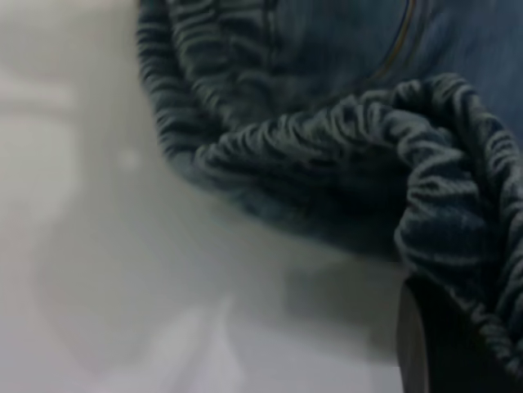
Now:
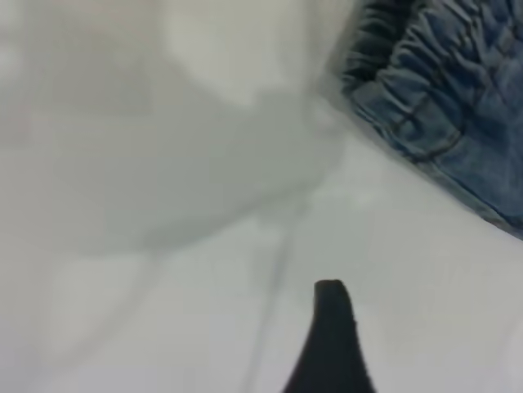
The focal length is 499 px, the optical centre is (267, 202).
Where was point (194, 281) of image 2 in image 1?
out of view
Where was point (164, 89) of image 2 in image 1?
out of view
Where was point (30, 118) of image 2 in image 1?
out of view
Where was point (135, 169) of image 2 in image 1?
out of view
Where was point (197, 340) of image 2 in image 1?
out of view
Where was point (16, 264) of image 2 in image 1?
out of view
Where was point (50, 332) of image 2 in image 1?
out of view
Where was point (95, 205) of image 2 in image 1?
out of view
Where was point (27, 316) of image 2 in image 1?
out of view
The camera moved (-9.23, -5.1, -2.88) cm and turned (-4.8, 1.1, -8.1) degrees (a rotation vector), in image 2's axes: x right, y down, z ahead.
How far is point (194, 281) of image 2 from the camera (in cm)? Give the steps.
Same point in image 1: out of view, so can't triangulate
Depth by eye ≈ 20.2 cm
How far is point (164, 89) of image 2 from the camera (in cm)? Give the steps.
Same point in image 1: out of view, so can't triangulate
Depth by eye ≈ 18.0 cm
